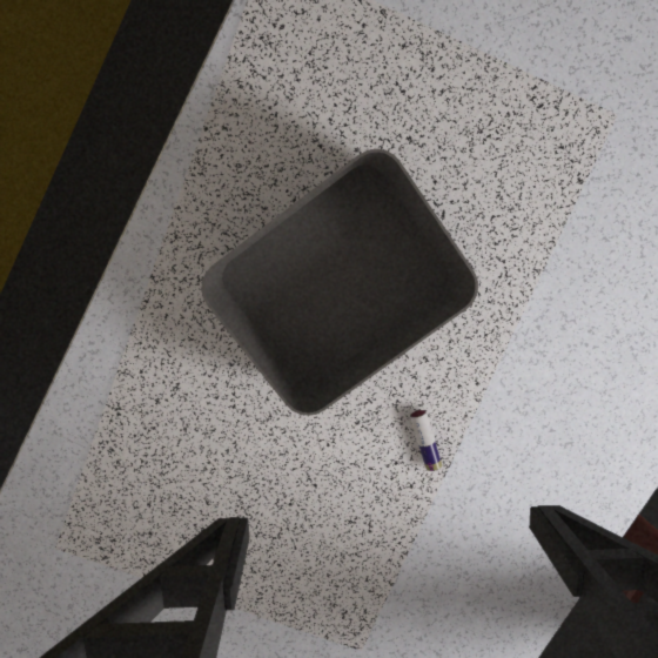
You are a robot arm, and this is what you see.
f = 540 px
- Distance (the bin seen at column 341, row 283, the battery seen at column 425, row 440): 14.6 cm.
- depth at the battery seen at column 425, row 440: 44.0 cm.
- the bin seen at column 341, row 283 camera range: 42.5 cm.
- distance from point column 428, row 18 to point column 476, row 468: 36.0 cm.
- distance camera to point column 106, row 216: 103.1 cm.
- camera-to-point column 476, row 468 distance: 46.2 cm.
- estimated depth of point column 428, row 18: 39.4 cm.
